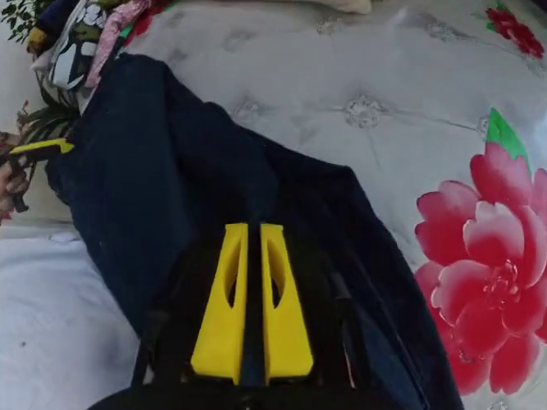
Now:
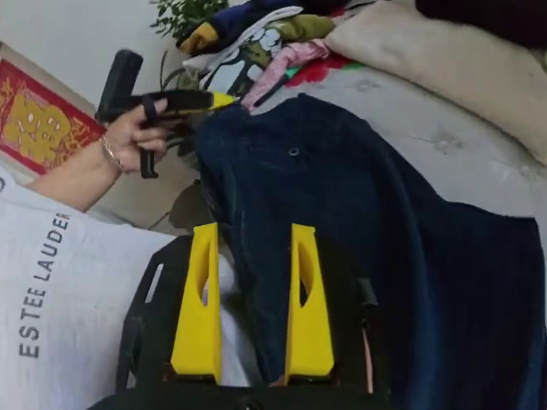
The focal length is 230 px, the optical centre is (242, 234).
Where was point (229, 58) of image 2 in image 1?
[63, 47]
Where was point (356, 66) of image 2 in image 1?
[172, 3]
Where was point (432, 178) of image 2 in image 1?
[217, 81]
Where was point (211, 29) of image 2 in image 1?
[38, 30]
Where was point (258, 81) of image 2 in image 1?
[96, 54]
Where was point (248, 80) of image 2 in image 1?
[85, 58]
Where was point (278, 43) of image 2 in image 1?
[102, 14]
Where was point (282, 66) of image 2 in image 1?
[113, 31]
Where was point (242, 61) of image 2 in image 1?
[73, 45]
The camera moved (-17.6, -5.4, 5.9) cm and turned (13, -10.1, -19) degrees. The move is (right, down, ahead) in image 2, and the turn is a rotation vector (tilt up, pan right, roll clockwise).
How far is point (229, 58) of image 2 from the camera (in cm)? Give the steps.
Match in image 1: (63, 47)
Lens distortion: too large to triangulate
Depth by eye ≈ 45.5 cm
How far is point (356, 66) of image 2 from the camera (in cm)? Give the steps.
Match in image 1: (172, 3)
Lens distortion: too large to triangulate
Depth by eye ≈ 39.6 cm
